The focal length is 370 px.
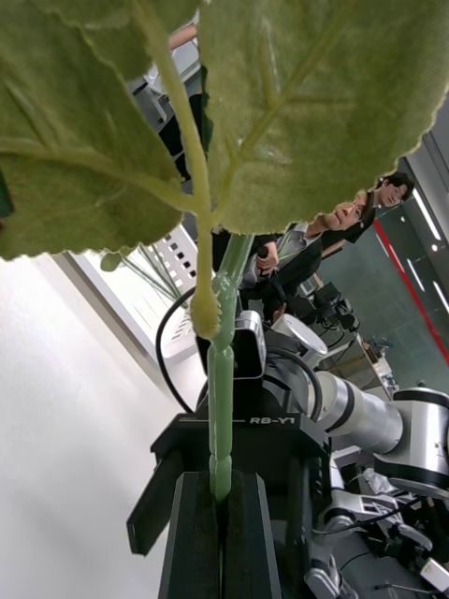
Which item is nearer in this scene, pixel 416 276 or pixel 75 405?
pixel 75 405

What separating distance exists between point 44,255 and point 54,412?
0.243 metres

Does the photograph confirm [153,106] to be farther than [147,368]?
Yes

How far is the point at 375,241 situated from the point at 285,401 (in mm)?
4854

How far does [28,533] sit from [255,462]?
26.2 centimetres

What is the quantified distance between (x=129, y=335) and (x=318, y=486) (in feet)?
1.539

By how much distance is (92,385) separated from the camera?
0.511 m

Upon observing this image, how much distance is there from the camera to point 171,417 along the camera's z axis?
24.73 inches

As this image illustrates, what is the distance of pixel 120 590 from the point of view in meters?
0.397

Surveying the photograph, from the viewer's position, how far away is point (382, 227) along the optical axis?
15.209ft

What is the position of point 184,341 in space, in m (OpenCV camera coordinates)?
(-0.067, 0.074, 0.657)

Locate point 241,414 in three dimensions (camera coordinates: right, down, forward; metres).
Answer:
(0.014, 0.080, 0.258)

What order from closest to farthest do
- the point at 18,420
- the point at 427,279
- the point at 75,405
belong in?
1. the point at 18,420
2. the point at 75,405
3. the point at 427,279

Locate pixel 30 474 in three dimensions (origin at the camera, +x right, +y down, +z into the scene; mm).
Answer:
(-199, 181, 377)

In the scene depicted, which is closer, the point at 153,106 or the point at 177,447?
the point at 177,447

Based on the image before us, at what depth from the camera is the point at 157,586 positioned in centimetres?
43.9

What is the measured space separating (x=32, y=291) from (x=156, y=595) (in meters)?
0.413

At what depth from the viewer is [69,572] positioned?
0.362 meters

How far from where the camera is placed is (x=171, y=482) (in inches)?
8.95

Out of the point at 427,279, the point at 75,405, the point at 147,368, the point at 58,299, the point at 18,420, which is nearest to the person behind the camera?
the point at 18,420

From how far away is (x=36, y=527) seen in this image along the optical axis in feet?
1.167

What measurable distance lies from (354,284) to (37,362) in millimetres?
4819

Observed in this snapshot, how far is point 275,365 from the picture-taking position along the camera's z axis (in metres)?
0.336
